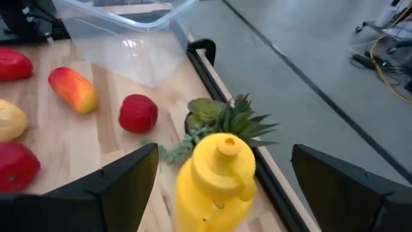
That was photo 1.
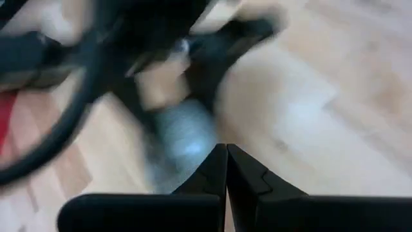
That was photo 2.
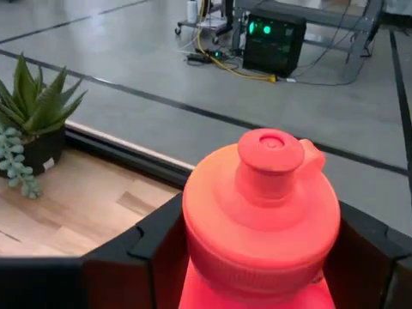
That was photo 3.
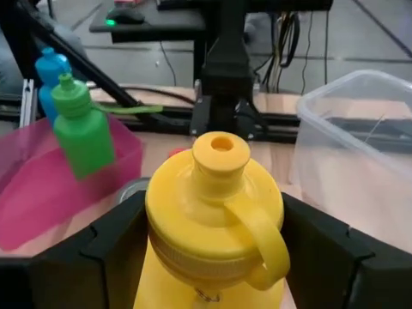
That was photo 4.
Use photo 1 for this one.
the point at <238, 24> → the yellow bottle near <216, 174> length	110.4 inches
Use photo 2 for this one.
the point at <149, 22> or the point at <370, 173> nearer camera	the point at <149, 22>
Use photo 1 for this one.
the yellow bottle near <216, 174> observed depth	5.6 inches
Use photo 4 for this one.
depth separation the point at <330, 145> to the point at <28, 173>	4.0 inches
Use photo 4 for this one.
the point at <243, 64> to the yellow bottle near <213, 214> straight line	15.9 inches
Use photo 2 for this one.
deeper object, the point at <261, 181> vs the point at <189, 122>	the point at <189, 122>
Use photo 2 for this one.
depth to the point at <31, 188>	11.5 inches
